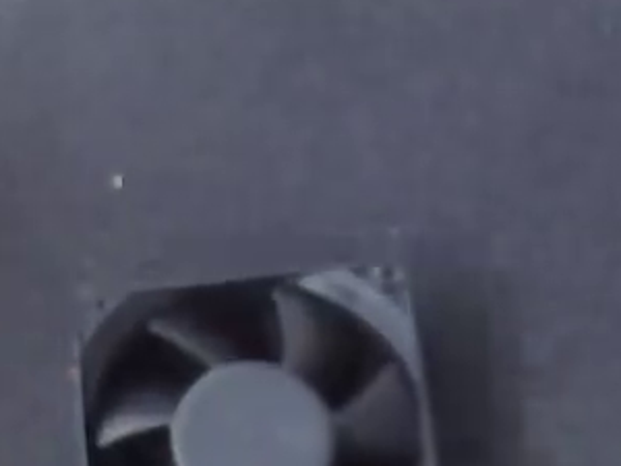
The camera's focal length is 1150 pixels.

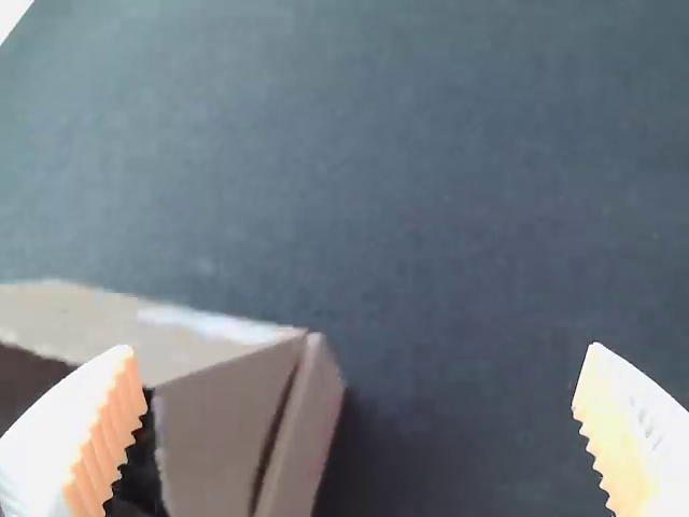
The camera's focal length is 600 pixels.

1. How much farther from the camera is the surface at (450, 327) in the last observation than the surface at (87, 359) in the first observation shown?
5.1cm
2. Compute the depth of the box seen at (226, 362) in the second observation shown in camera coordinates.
20.8cm
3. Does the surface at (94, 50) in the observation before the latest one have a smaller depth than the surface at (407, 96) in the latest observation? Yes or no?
yes
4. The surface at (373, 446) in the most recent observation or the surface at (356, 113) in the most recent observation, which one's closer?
the surface at (373, 446) in the most recent observation
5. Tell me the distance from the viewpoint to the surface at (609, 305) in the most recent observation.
34.6cm
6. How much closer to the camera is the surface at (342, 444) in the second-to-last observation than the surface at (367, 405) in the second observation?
4.6cm
